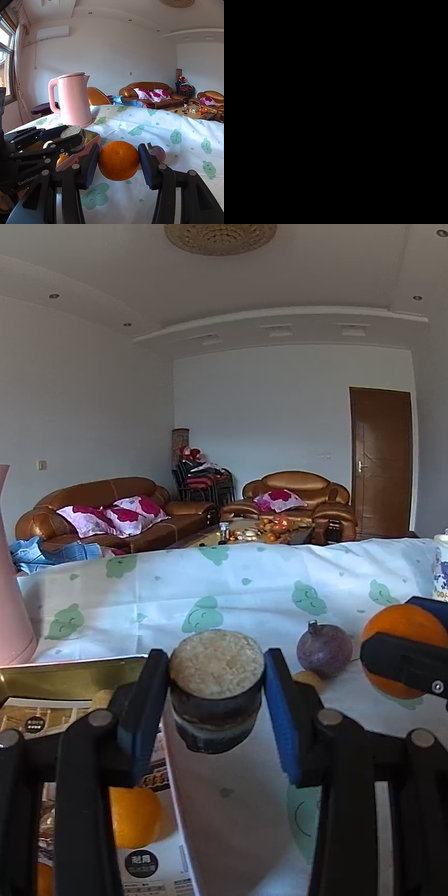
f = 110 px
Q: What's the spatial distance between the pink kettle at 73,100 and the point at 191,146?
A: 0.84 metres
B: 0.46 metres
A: B
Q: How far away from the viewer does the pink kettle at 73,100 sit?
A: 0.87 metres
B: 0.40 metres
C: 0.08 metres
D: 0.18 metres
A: B
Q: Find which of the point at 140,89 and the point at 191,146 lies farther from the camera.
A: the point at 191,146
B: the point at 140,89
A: B
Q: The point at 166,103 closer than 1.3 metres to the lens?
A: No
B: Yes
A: A
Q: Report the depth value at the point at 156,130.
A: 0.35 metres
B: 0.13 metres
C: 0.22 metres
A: A
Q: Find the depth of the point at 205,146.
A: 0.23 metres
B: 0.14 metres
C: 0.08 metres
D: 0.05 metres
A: A
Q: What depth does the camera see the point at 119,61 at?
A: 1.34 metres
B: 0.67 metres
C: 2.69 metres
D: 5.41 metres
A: C
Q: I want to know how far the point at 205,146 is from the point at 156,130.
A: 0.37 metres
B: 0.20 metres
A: B
